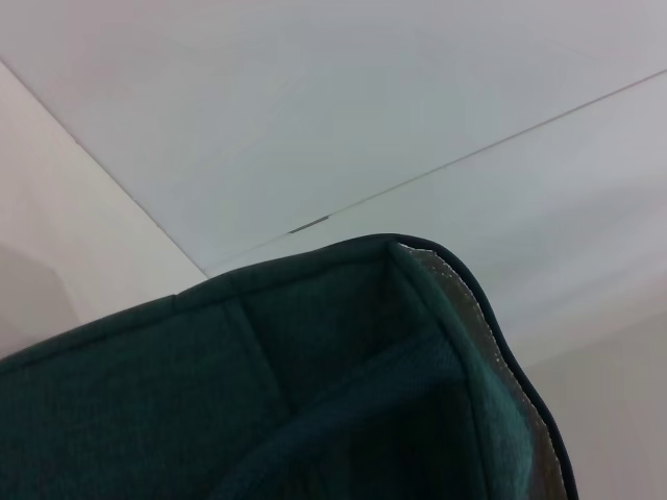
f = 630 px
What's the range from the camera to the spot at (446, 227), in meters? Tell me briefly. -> Looks like 0.767 m.
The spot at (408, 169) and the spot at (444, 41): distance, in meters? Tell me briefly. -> It comes to 0.159 m.
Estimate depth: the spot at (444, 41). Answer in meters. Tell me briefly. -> Close to 0.495 m.
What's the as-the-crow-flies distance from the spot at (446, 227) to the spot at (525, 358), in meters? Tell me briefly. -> That's roughly 0.838 m.
